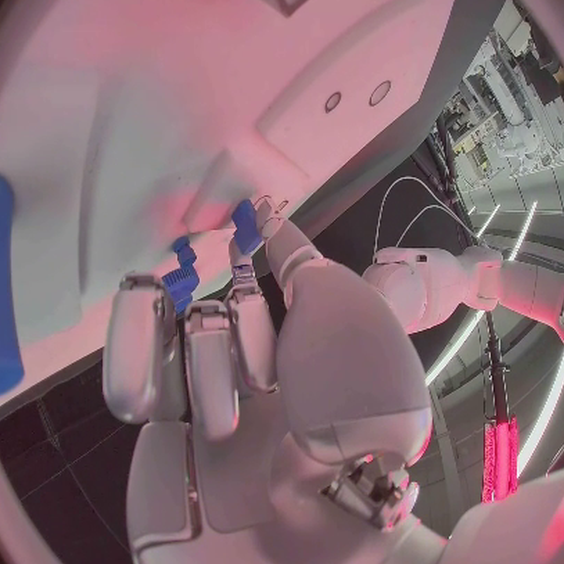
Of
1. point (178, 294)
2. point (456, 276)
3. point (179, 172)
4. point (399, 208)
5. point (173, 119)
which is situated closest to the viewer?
point (173, 119)

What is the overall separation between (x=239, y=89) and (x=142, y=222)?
7.4cm

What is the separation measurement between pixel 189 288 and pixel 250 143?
132 millimetres

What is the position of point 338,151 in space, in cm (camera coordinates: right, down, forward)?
(5.7, -10.6, 16.8)

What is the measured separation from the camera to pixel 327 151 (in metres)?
0.153

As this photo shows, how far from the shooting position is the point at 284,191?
0.168 m

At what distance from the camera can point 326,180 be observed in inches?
8.99

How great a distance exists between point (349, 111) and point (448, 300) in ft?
0.917

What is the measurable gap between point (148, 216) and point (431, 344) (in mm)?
1520

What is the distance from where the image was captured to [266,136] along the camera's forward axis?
9.2 centimetres

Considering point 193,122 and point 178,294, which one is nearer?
point 193,122

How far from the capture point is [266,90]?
7.0 centimetres

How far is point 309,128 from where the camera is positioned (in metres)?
0.107

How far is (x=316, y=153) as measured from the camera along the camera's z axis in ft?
0.468

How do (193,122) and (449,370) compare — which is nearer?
(193,122)

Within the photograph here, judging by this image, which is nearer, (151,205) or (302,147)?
(151,205)

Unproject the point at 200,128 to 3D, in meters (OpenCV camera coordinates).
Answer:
(-0.036, -0.053, 0.067)

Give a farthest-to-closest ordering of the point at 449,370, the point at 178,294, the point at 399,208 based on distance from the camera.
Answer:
the point at 449,370
the point at 399,208
the point at 178,294

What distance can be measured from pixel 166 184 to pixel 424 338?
1.446 metres

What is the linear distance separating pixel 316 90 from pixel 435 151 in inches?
30.84

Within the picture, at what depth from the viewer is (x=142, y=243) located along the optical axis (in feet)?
0.320

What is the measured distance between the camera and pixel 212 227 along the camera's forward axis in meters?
0.137

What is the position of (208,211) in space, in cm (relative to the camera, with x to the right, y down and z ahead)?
(-4.9, -3.8, 11.7)
